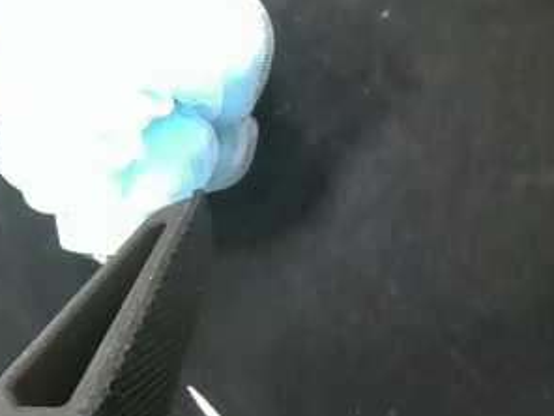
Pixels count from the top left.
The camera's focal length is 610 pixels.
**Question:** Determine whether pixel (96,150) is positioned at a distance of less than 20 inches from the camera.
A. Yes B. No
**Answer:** A.

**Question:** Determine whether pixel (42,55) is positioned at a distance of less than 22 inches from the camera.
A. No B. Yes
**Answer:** B.

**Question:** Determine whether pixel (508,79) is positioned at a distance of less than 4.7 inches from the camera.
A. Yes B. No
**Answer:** B.

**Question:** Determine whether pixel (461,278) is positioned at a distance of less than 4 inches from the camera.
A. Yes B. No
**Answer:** B.

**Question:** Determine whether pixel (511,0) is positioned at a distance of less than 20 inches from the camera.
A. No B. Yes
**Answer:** B.

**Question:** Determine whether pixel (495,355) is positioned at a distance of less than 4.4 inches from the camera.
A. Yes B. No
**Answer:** B.

